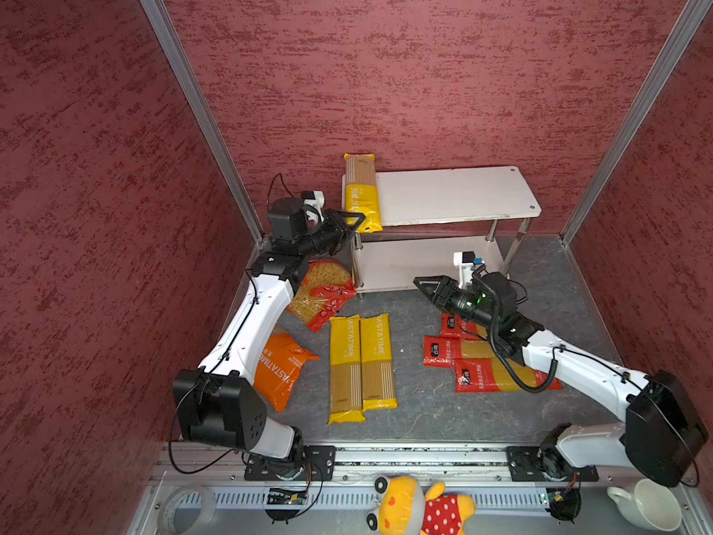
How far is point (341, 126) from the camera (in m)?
0.93
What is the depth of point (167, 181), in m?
0.78
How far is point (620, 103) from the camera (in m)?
0.89
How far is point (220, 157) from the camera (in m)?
0.99
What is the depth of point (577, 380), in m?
0.51
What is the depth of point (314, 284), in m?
0.97
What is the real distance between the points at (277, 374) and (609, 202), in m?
1.11
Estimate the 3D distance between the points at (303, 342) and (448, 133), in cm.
74.7
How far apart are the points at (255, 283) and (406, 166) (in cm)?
65.7
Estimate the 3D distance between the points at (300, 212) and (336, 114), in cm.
45.3
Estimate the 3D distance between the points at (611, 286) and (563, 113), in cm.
54.6
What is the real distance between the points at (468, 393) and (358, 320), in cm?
37.6
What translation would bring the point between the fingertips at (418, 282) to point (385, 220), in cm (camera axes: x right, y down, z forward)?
-7.8, -15.0, 1.5
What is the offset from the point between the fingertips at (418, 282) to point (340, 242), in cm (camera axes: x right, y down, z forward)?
-17.1, -9.1, -7.6
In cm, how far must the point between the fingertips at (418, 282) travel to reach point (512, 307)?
23.2
